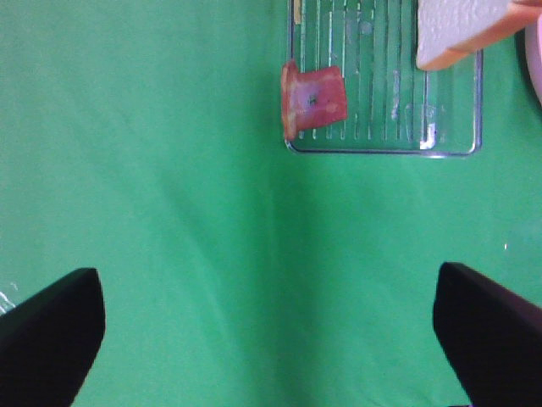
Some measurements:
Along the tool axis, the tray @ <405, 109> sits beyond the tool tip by 9.0in.
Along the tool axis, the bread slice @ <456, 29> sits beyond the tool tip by 7.6in.
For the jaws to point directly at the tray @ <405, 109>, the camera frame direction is up.
